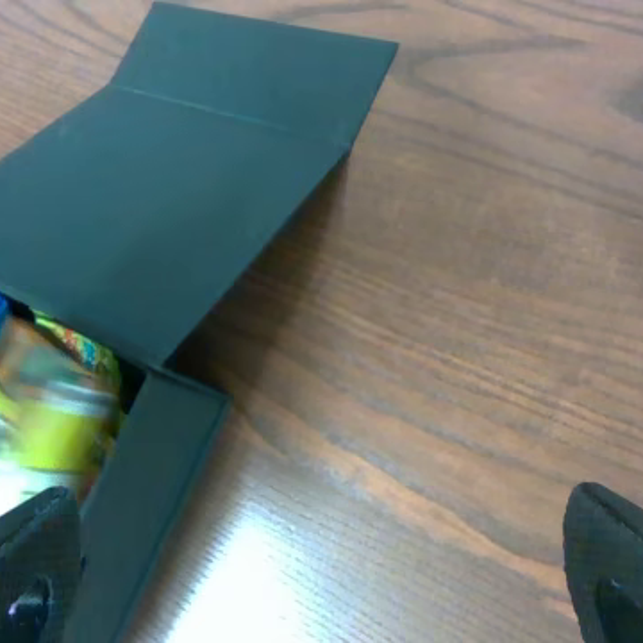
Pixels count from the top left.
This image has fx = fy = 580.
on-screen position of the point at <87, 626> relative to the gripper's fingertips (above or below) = below
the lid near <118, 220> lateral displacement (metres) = left 0.111
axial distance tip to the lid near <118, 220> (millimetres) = 243
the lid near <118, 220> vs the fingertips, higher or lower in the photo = higher
